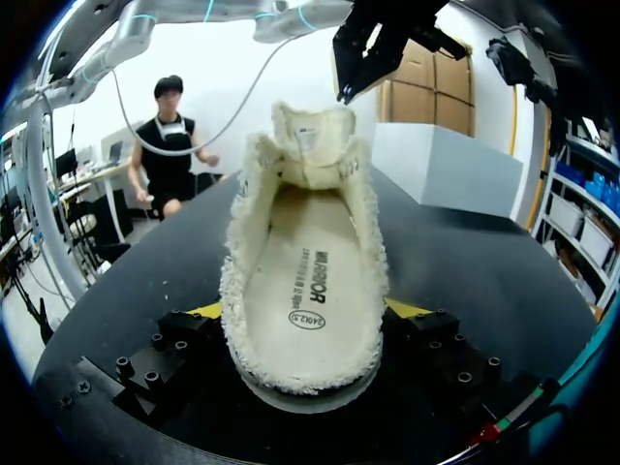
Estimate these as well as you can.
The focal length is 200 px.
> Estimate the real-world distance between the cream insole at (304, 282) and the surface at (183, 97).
Roughly 1931 mm.
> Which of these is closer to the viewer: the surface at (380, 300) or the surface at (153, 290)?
Closer: the surface at (380, 300)
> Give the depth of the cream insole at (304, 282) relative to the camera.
About 111 mm.
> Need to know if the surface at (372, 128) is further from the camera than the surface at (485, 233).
Yes.
